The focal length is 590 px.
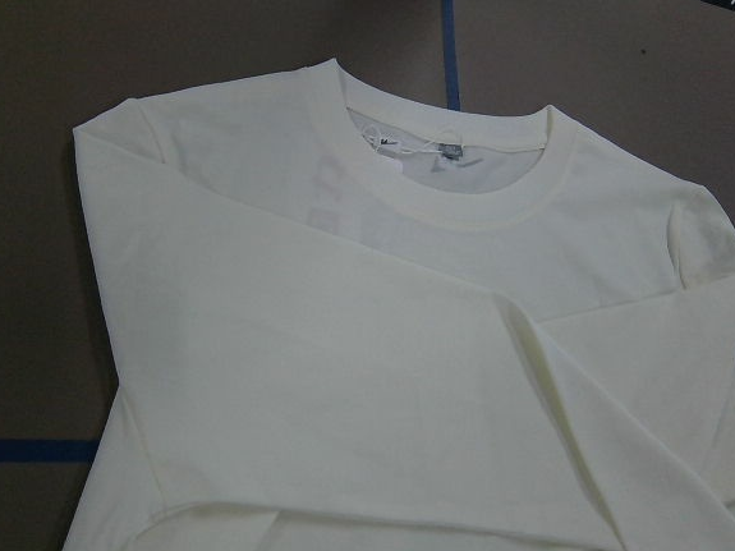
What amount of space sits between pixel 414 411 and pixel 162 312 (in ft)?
0.488

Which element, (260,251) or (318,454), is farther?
(260,251)

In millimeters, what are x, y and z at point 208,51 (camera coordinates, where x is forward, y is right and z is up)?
(365, -98, 139)

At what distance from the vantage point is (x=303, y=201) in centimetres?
35.6

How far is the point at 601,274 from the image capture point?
417mm

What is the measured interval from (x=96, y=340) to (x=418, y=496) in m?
0.187

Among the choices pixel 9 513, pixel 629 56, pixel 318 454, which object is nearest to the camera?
pixel 9 513

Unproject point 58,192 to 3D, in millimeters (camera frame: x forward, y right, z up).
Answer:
(309, -163, 44)

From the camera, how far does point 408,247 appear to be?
37.1cm

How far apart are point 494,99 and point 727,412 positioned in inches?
10.77

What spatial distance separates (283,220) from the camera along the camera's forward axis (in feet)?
1.141

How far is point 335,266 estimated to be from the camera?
35.0 cm

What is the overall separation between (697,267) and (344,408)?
29.8cm

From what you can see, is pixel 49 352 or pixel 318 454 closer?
pixel 49 352

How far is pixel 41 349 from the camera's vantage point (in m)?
0.284

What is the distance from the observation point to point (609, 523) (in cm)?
35.5

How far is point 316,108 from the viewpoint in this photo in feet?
1.243

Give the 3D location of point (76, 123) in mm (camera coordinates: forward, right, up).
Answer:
(323, -161, 84)

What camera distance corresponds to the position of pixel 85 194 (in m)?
0.313

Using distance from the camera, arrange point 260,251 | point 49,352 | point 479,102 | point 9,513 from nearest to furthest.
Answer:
1. point 9,513
2. point 49,352
3. point 260,251
4. point 479,102

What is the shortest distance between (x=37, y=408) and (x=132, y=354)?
4.8cm

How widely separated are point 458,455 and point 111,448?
7.23 inches

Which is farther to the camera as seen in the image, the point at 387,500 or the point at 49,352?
the point at 387,500
